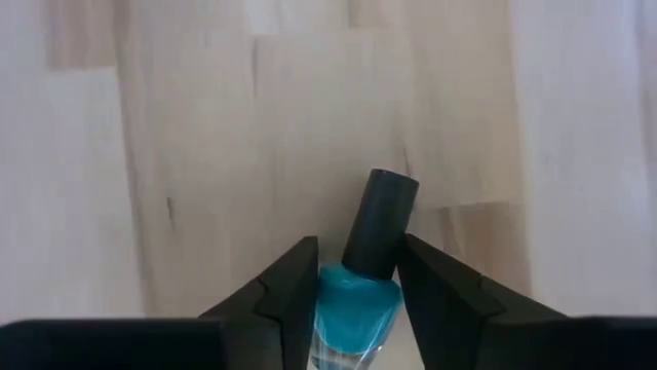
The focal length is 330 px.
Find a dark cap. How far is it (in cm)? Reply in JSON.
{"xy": [377, 232], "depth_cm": 9.7}
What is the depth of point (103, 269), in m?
0.107
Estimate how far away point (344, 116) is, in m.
0.108
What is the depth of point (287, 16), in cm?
10.7
